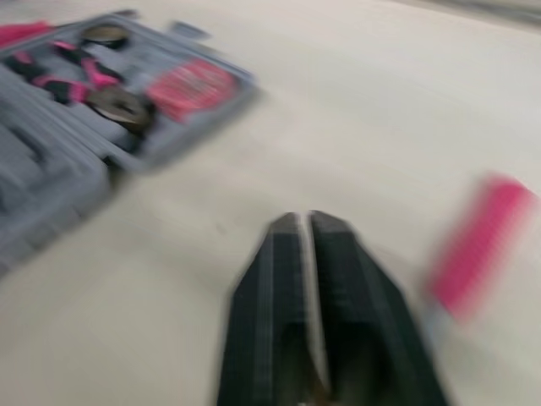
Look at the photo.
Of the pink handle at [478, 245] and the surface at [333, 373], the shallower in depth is the surface at [333, 373].
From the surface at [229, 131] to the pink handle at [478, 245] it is 15.8 centimeters.
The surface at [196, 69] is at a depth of 25.1 centimeters.
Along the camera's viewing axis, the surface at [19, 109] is 22.3 centimeters out.
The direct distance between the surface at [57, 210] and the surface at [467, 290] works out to 19.8 centimeters.
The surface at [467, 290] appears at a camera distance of 14.7 centimeters.
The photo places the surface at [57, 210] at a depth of 16.3 centimeters.
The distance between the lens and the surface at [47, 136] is 20.5 centimeters.
